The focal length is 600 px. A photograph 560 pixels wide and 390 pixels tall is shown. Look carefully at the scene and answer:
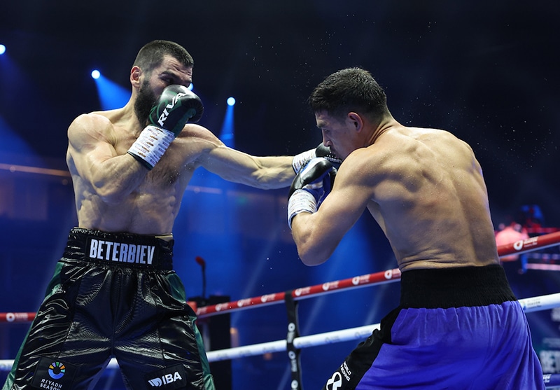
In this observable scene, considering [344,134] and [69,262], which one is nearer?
[344,134]

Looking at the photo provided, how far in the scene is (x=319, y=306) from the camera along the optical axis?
32.5ft

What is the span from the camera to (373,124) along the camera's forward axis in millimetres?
1790

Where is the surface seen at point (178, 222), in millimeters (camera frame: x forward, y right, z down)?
(9086, -1542, 413)

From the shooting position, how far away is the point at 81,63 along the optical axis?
7711mm

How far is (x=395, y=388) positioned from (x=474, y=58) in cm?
764

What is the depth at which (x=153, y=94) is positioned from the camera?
2484 mm

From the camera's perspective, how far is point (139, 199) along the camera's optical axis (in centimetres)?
229

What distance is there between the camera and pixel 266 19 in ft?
24.2

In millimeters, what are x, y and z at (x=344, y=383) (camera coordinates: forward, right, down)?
(1590, 172, 499)

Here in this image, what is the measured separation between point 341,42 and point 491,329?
22.5 feet

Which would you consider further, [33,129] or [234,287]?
[234,287]

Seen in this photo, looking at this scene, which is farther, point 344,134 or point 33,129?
point 33,129

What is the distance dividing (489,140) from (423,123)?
1015 mm

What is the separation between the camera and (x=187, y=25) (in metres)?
7.27

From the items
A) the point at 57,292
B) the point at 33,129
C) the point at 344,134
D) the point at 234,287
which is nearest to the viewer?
the point at 344,134

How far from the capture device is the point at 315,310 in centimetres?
982

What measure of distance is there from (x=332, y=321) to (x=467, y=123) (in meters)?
3.82

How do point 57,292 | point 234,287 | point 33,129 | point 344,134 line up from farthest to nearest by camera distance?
1. point 234,287
2. point 33,129
3. point 57,292
4. point 344,134

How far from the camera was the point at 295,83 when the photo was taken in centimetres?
896

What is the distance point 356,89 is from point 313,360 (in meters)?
7.74

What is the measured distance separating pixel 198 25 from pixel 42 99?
2.30 metres

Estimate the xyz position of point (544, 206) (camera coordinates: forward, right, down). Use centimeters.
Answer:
(894, 395, 18)
